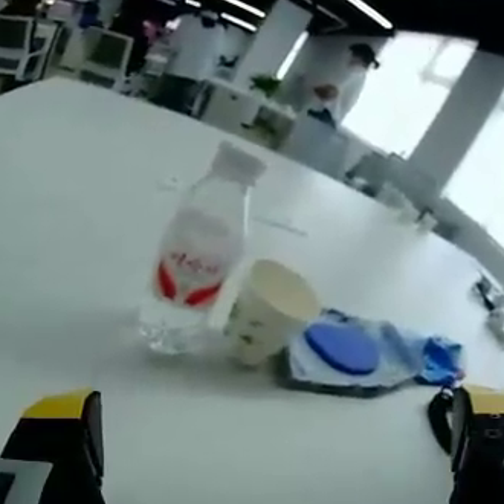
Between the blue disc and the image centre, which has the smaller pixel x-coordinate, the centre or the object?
The centre
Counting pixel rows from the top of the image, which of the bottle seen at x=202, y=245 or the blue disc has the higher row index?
The blue disc
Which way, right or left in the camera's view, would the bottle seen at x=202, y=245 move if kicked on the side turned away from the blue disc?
Right
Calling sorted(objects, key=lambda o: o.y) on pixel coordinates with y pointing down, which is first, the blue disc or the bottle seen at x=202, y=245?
The bottle
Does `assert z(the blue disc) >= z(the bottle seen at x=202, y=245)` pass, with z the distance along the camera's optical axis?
Yes
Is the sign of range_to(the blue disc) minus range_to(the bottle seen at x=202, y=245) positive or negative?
Positive
